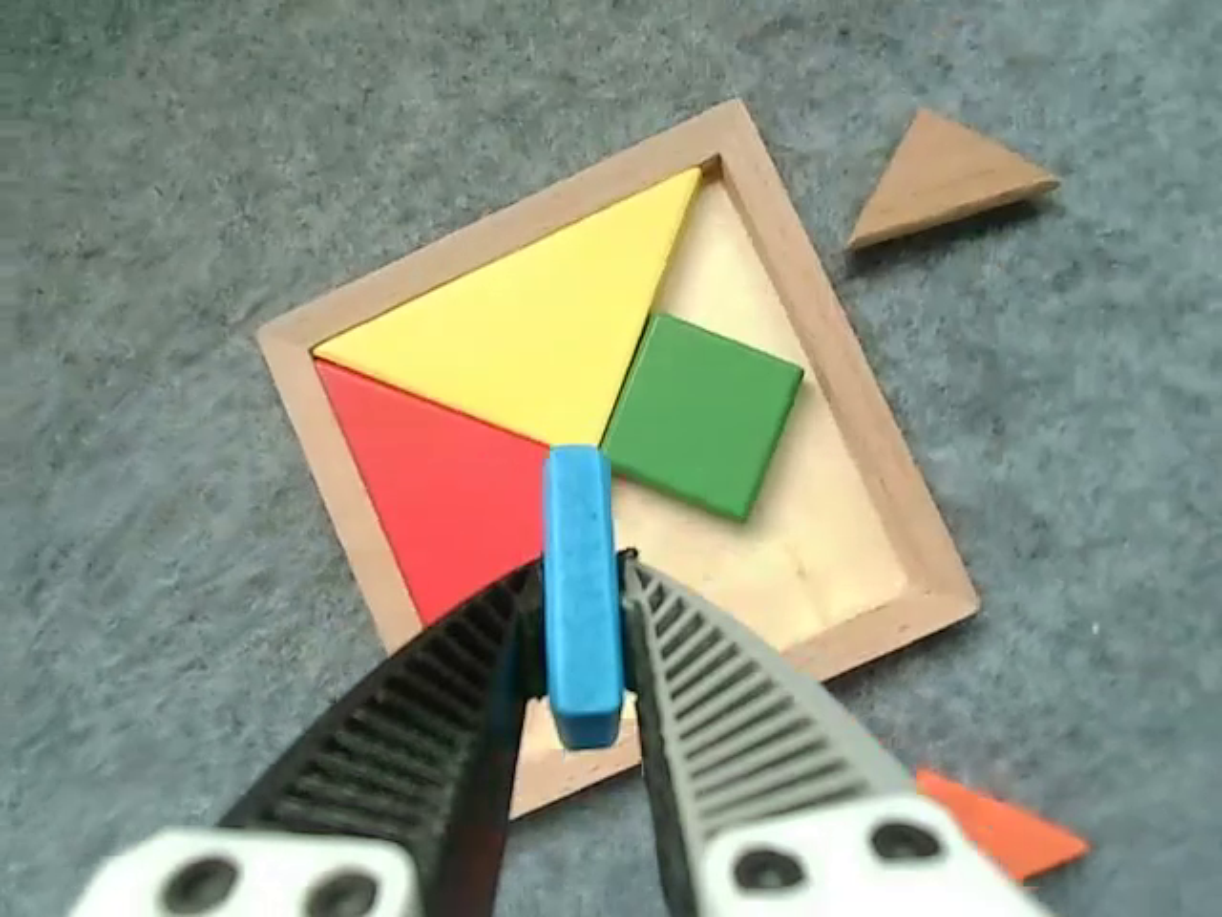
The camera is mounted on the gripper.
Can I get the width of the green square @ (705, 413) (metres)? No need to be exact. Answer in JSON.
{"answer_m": 0.04}
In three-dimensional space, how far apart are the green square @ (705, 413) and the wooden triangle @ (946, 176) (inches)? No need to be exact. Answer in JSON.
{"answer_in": 3}
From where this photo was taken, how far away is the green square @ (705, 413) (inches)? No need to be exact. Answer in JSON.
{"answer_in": 7}
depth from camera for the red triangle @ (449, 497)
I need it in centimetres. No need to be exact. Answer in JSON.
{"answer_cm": 19}
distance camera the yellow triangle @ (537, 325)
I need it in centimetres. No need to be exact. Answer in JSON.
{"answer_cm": 19}
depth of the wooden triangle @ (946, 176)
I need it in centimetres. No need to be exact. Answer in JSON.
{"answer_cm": 19}
